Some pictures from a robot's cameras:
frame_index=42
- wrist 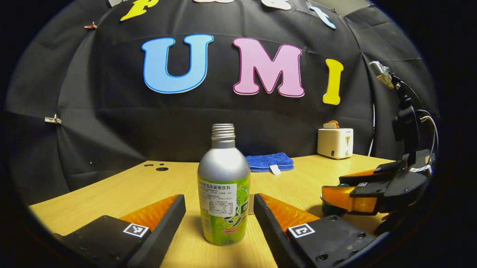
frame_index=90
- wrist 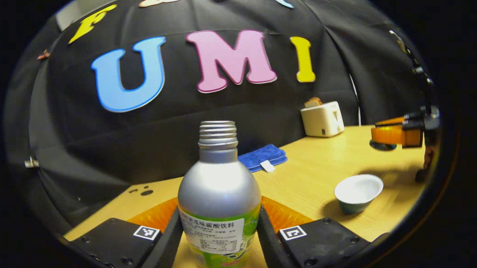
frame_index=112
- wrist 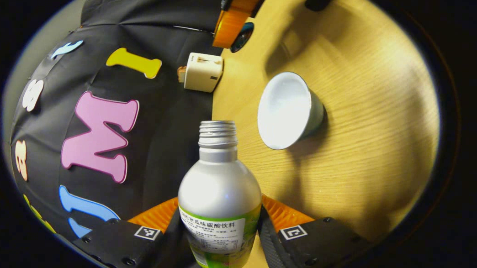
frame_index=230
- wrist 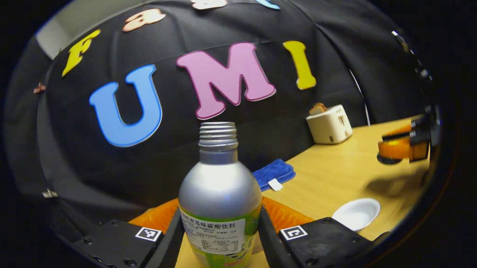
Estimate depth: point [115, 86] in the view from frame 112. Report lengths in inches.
16.8 inches
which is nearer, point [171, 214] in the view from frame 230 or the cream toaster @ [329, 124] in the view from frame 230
point [171, 214] in the view from frame 230
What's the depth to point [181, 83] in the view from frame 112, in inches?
22.8 inches
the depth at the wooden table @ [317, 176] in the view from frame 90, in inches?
13.4 inches
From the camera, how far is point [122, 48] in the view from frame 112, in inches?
15.3 inches
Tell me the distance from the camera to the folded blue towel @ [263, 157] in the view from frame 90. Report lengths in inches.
21.8 inches
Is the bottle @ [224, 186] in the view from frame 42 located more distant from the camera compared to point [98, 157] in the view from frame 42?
no
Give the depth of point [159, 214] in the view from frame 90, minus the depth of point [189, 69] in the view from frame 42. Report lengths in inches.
-16.9 inches
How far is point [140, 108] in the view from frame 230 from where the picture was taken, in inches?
15.1 inches
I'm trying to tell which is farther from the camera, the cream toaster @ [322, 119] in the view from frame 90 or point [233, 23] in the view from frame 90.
the cream toaster @ [322, 119] in the view from frame 90
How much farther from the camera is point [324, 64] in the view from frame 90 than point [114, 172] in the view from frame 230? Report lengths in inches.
13.6 inches
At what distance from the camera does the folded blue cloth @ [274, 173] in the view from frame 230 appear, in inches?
18.3 inches
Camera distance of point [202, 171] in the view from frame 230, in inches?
3.7 inches
